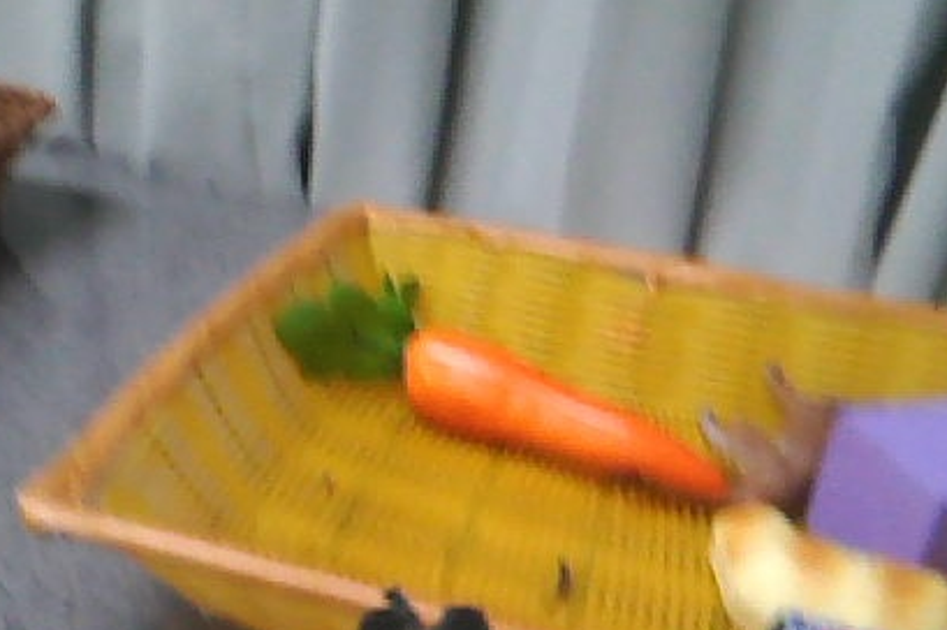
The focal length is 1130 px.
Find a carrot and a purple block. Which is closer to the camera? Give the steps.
Carrot: at (468, 385), depth ≈ 46.2 cm
Purple block: at (941, 485), depth ≈ 37.4 cm
Comparison: 37.4 < 46.2
Answer: purple block
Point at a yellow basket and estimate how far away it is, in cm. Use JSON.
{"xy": [283, 496], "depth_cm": 42.3}
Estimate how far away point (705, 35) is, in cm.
62.0
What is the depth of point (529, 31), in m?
0.65
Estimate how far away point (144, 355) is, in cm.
52.5
